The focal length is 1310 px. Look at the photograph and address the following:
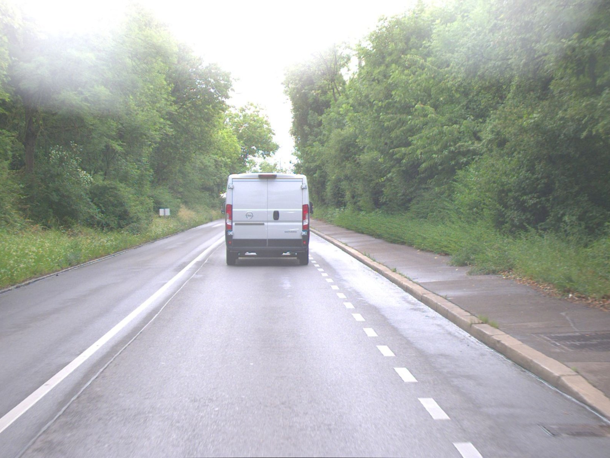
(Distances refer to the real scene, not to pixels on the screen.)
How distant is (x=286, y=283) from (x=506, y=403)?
15.0 meters

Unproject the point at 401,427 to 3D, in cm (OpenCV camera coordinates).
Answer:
(68, 140, 932)

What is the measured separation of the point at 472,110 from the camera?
35.7 meters

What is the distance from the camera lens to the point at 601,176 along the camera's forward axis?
28.2 m

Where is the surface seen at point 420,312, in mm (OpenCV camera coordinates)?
(1686, 1210, 19037)

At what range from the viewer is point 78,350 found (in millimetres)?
14362

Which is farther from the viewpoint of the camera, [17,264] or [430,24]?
[430,24]

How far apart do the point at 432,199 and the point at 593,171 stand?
15016 mm

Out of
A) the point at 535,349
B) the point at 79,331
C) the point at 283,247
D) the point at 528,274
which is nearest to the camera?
the point at 535,349

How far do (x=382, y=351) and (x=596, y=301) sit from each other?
4658mm

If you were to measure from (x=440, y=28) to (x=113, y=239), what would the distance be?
45.4ft

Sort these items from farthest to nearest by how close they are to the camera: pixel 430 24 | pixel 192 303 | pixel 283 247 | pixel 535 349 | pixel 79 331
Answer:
pixel 430 24
pixel 283 247
pixel 192 303
pixel 79 331
pixel 535 349

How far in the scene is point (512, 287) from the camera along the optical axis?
70.8 ft

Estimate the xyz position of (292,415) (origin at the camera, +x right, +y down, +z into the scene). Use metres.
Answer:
(-0.09, 1.40, 9.91)

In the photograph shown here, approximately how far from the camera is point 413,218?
4545cm

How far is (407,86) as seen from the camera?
4204 centimetres

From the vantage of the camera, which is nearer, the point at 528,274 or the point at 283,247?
the point at 528,274

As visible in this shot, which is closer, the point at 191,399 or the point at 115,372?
the point at 191,399

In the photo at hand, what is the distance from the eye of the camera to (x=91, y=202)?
46243 millimetres

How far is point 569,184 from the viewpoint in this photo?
83.8ft

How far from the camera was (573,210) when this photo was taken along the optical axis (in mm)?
26138

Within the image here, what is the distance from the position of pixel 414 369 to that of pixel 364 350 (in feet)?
4.99

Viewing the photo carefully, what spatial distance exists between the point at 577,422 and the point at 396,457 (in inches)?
77.7
